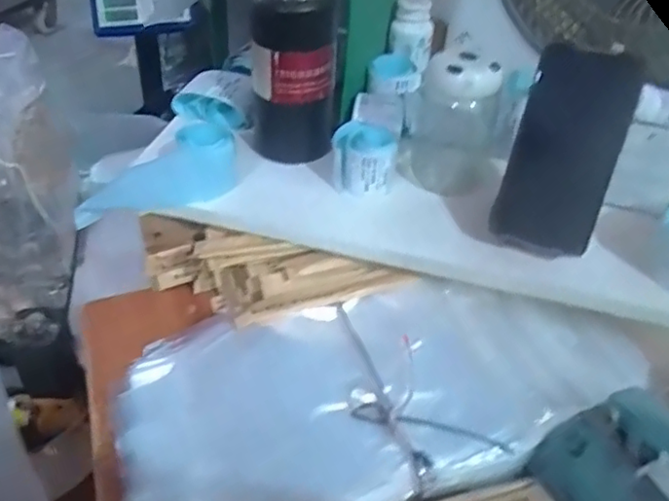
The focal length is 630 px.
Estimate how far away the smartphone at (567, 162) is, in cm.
50.5
